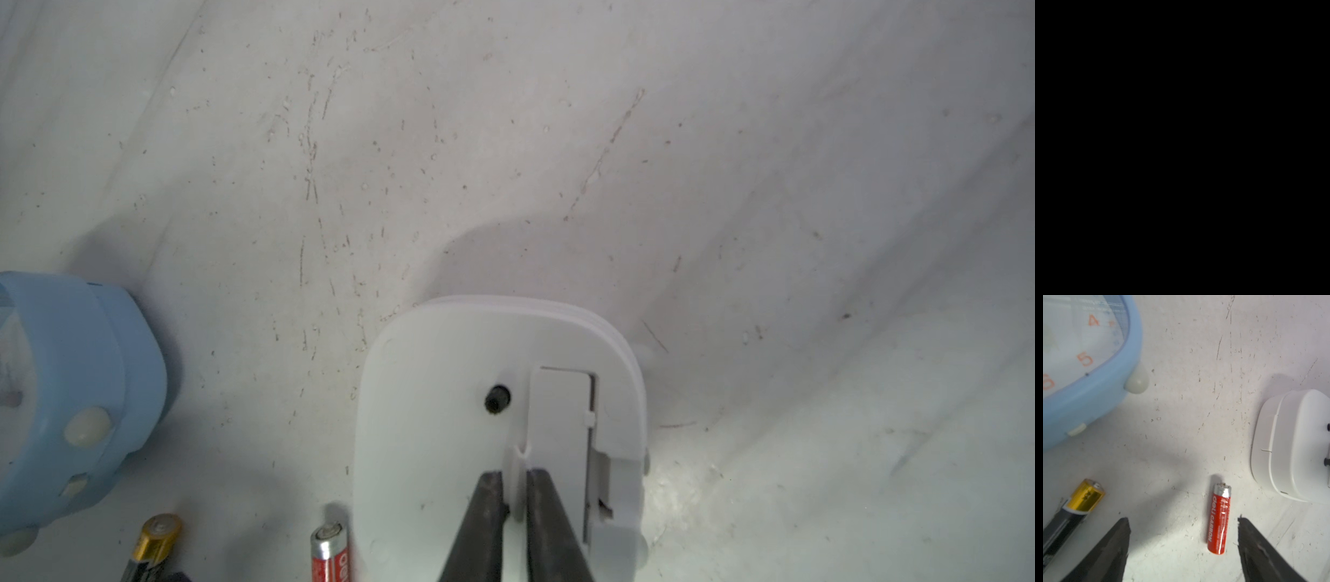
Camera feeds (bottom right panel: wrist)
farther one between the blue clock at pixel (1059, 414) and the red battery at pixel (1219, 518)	the red battery
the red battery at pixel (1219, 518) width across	0.015 m
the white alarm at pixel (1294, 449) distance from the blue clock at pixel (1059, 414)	0.142 m
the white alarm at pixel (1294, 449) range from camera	0.121 m
